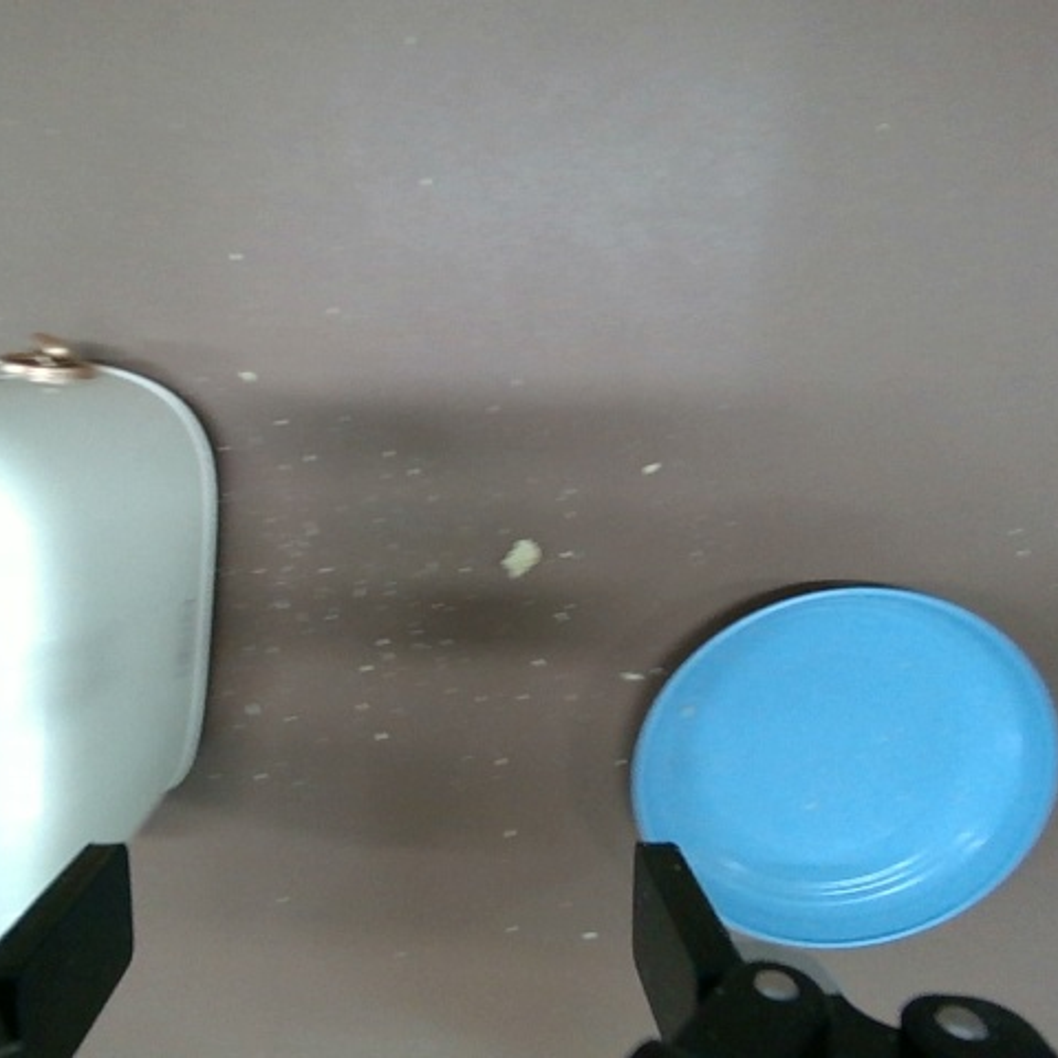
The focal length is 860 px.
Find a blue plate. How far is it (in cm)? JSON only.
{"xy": [845, 761], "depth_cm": 42.9}
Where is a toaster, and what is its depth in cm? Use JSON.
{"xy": [3, 519], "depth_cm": 26.6}
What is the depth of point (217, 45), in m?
0.37
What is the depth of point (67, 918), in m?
0.12
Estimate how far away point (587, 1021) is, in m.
0.49
